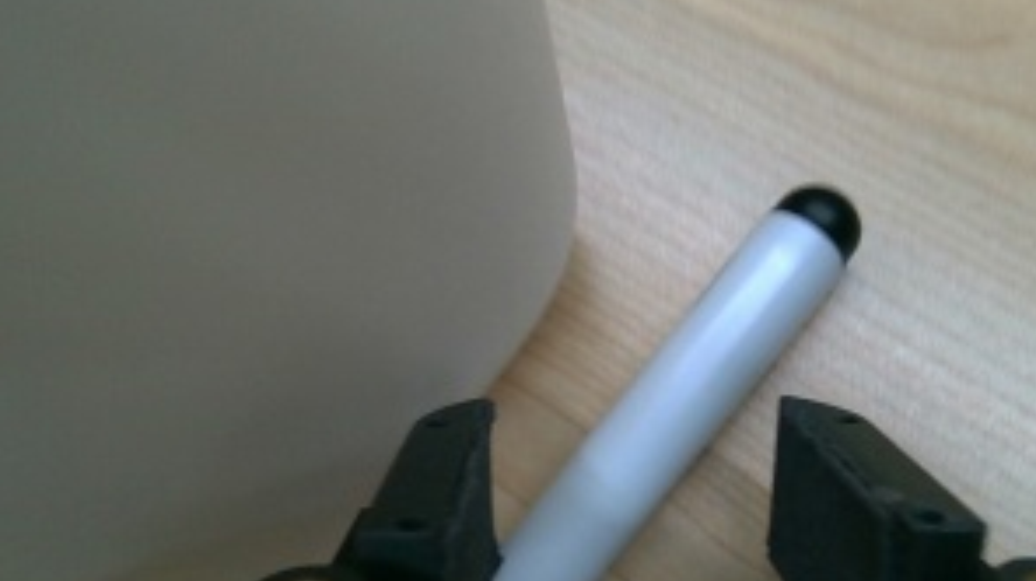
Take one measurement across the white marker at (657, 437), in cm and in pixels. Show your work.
Actual span ≈ 1.4 cm
Edges: (617, 405), (690, 464)
Span in pixels = √((690 − 617)² + (464 − 405)²) = 94 px
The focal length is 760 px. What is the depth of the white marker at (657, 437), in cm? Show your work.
Distance = focal length × actual span / span in pixels = 760 × 1.4 / 94 = 11.3 cm
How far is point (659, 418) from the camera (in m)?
0.111
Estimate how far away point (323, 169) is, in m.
0.061
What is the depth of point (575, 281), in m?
0.131
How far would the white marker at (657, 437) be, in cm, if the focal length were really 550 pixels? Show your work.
Distance = focal length × actual span / span in pixels = 550 × 1.4 / 94 = 8.2 cm
